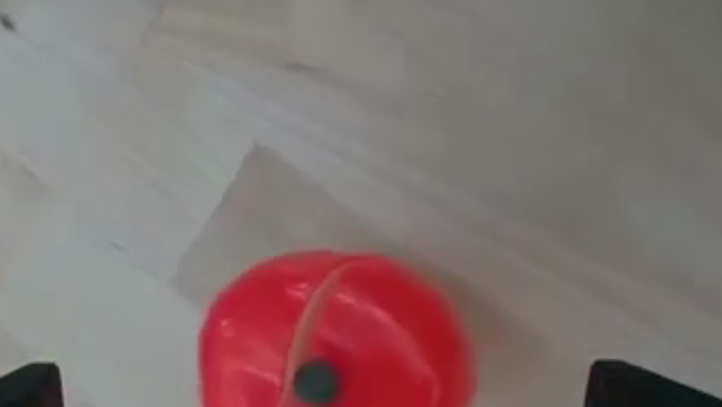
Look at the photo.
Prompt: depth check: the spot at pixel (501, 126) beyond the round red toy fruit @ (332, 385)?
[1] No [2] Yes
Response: 2

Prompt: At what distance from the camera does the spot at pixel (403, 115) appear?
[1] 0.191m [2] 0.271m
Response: 1

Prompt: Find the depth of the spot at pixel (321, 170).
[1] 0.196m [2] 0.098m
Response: 1

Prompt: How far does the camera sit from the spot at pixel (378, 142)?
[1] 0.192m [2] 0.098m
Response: 1

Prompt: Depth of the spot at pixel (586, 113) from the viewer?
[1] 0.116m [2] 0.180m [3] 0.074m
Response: 2

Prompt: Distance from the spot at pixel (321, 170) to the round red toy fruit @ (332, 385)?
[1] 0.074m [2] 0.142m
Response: 1

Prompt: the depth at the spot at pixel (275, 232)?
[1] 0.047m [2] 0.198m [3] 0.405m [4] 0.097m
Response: 2

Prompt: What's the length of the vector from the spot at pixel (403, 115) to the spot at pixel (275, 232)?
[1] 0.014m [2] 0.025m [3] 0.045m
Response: 3

